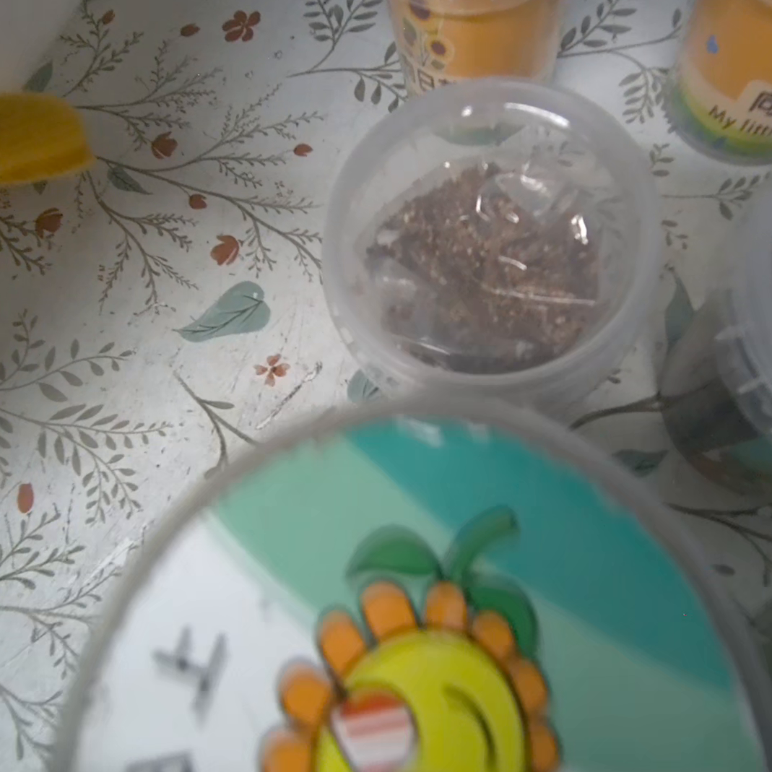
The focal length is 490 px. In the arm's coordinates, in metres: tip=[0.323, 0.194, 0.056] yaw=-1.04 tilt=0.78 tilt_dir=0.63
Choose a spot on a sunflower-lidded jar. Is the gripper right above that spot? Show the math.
Sunflower-lidded jar: at (461, 38)
Where the gripper would land: (449, 667)
Gap right in the picture ≈ 0.008 m
Gap up in the picture ≈ 0.159 m
Picture right, in the arm's axes = (cos(yaw), sin(yaw)) = (cos(-1.04), sin(-1.04)) = (0.506, -0.862)
Picture up, in the arm's axes = (-sin(yaw), cos(yaw)) = (0.862, 0.506)
Move = gap right · picture right + gap up · picture up = 0.008 · (0.506, -0.862) + 0.159 · (0.862, 0.506) = (0.141, 0.074) m
Goal = tip + move = (0.323, 0.194) + (0.141, 0.074) = (0.464, 0.268) m
Distance to move = √(0.141² + 0.074²) = 0.159 m
Lined up (within 0.02 m)? 0.159 ≥ 0.02, so no
